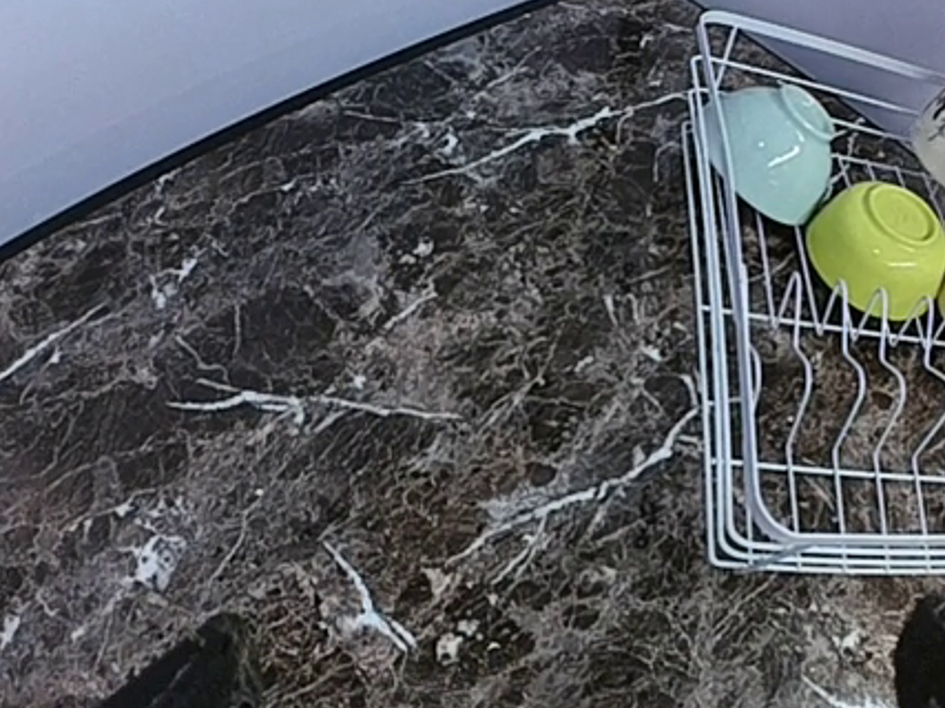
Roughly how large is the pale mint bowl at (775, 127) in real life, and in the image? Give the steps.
True size ~ 9.7 cm
Opposite edges: (764, 87), (779, 221)
Apparent size = sqrt((779 - 764)**2 + (221 - 87)**2) = 135 px
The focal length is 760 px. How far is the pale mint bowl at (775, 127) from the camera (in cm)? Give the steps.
Depth = focal length * true size / apparent size = 760 * 9.7 / 135 = 54.6 cm
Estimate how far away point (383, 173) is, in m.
0.534
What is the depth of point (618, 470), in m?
0.423
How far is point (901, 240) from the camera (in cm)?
48.8
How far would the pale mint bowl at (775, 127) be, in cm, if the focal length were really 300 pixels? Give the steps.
Depth = focal length * true size / apparent size = 300 * 9.7 / 135 = 21.6 cm
